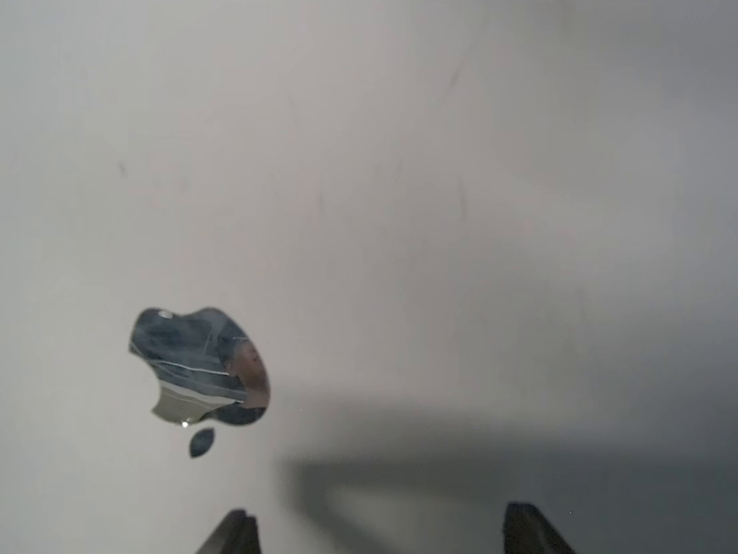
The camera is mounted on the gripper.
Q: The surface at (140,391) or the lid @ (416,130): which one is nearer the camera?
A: The lid @ (416,130) is closer to the camera.
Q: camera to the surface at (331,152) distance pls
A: Looks like 8.3cm.
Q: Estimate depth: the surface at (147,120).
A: Roughly 8.4cm.
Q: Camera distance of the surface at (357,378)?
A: Around 10.1cm.
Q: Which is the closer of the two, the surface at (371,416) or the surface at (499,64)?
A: It's the surface at (499,64).
